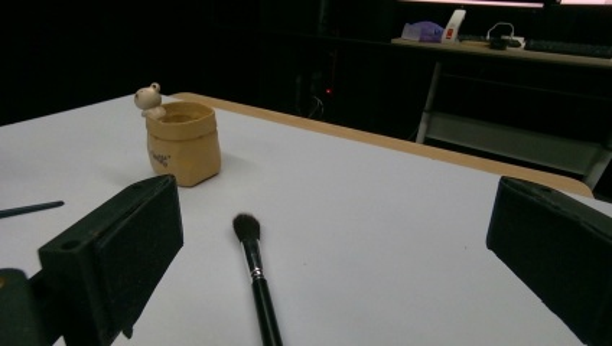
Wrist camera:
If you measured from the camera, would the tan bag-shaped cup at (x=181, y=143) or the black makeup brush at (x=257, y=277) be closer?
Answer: The black makeup brush
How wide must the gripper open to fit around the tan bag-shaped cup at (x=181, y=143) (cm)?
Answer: 8cm
